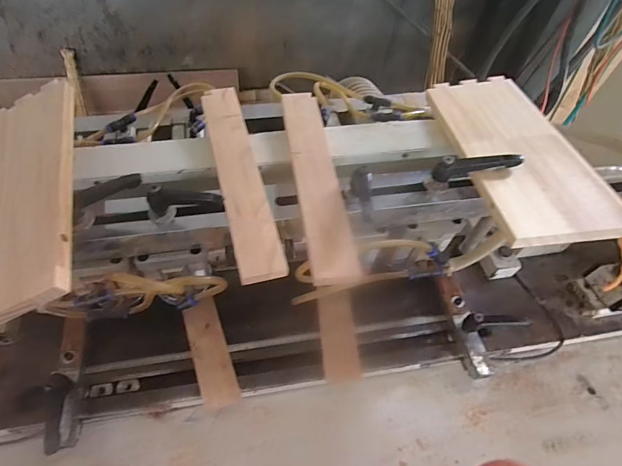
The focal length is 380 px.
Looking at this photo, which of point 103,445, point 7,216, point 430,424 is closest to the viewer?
point 7,216

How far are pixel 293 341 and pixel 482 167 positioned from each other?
0.328 metres

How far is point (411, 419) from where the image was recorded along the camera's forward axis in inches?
20.01

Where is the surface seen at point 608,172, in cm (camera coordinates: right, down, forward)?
(34.1, -7.0, 46.5)

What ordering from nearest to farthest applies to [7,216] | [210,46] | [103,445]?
[7,216], [103,445], [210,46]

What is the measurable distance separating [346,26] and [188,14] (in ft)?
2.341

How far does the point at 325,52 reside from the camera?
1813 mm

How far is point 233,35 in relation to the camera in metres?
1.594

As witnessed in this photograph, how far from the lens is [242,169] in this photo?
0.432 meters

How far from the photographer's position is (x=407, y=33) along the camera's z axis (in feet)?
5.912

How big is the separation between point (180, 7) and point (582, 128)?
4.765 feet

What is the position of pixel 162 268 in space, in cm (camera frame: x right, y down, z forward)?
(-17.7, 4.2, 43.1)

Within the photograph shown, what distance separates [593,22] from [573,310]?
1.297 metres

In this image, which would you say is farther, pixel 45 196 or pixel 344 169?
pixel 344 169

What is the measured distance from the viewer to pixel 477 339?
1.767ft

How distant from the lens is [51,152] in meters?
0.367

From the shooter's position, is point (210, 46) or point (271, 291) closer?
point (271, 291)

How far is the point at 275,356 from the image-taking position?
1.682ft

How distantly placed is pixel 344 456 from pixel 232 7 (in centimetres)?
164.5

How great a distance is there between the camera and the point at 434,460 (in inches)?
19.33

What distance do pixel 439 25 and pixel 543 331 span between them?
1403 mm

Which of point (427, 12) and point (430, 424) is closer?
point (430, 424)

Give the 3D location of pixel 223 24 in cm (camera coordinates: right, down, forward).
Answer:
(-37.0, -87.3, 154.7)
